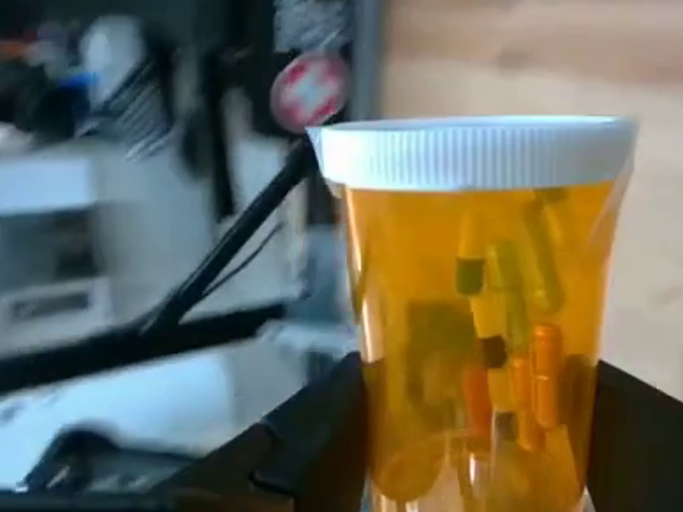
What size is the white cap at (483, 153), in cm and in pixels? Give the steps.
True size ≈ 4.6 cm
Edge pixels: (320, 159), (633, 148)
Size in pixels = √((633 - 320)² + (159 - 148)²) = 313 px
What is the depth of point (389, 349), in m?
0.086
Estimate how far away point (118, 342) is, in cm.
62.2
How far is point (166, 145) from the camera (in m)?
1.094
